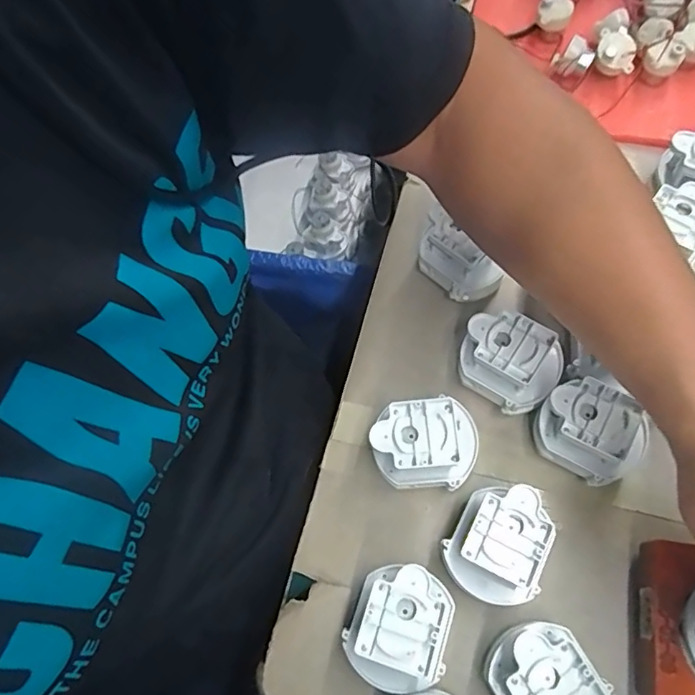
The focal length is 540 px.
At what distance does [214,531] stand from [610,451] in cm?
24.4

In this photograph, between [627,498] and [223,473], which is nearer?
[223,473]

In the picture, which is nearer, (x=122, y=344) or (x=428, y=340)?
(x=122, y=344)

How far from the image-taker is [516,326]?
1.206ft

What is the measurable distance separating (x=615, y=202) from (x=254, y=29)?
0.185m

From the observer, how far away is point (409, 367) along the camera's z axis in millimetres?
416

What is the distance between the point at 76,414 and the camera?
8.61 inches

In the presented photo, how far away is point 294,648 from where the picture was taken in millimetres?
334

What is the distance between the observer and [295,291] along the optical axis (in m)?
0.691

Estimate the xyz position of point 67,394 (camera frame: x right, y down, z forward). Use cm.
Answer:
(-10.9, 1.9, 21.4)

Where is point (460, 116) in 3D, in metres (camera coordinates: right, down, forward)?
(0.061, -0.123, 0.296)

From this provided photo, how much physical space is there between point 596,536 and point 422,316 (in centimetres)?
20.6

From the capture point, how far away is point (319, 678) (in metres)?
0.325

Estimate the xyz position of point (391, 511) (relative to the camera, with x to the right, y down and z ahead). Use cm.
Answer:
(3.2, 11.6, 37.0)

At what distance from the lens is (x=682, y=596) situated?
0.310 m

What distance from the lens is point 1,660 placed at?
19.4 cm

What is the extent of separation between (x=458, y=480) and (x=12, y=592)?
0.818ft

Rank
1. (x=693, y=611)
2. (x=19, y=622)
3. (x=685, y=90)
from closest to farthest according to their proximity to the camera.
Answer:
(x=19, y=622) → (x=693, y=611) → (x=685, y=90)

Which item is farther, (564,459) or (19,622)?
(564,459)

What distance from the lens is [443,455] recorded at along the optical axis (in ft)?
1.098

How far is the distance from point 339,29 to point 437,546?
0.995ft

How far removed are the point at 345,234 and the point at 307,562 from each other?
531 mm

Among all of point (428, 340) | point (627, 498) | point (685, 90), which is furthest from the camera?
point (685, 90)
